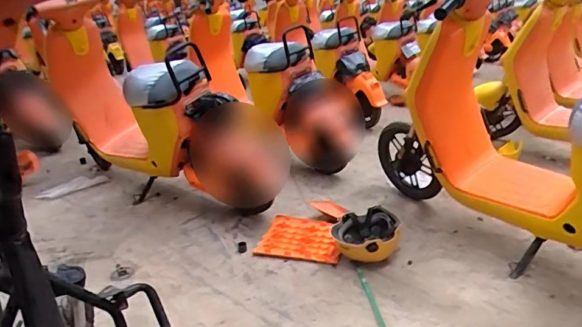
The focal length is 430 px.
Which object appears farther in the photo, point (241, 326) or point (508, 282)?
point (508, 282)

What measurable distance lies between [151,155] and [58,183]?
2.289ft

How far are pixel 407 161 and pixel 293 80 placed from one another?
70.2cm

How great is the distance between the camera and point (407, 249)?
65.31 inches

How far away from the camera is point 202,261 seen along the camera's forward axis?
1.606 metres

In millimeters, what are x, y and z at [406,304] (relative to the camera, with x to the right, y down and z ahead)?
(366, 449, 1368)

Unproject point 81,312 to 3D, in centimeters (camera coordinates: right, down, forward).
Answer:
(-38.2, 27.3, 78.8)

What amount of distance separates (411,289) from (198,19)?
6.069 ft

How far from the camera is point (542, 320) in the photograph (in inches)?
51.22

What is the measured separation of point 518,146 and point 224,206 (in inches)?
66.52

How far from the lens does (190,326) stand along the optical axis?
50.83 inches

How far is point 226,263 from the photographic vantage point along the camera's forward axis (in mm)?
1605

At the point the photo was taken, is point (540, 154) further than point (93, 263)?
Yes

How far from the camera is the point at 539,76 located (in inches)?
93.12

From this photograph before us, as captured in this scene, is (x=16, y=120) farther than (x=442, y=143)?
Yes

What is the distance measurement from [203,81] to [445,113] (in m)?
0.940

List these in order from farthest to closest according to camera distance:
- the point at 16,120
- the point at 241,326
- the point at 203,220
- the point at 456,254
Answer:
1. the point at 16,120
2. the point at 203,220
3. the point at 456,254
4. the point at 241,326

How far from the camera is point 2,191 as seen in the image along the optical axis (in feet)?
1.762

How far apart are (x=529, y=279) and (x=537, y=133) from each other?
122.4cm

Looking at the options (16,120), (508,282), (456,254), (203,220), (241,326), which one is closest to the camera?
(241,326)

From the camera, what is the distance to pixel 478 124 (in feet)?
5.407

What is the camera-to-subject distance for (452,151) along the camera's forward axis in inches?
66.21

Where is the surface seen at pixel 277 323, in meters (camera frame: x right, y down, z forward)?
(-0.042, 0.491, 1.320)
